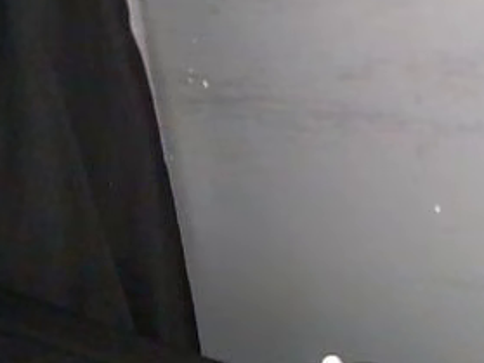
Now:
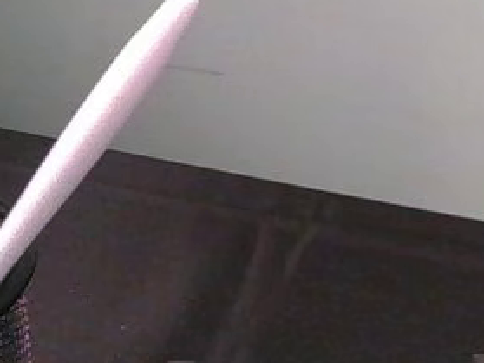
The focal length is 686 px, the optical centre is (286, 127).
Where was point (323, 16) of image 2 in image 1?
out of view
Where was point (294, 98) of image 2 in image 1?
out of view
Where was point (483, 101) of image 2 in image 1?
out of view
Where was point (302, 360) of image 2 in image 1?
out of view
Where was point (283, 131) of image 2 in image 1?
out of view
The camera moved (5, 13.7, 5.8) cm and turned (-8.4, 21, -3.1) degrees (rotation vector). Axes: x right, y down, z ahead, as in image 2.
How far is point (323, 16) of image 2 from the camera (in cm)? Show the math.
Same point in image 1: out of view, so can't triangulate
Estimated depth ≈ 70.7 cm
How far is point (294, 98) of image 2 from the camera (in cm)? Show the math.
Same point in image 1: out of view, so can't triangulate
Estimated depth ≈ 75.3 cm
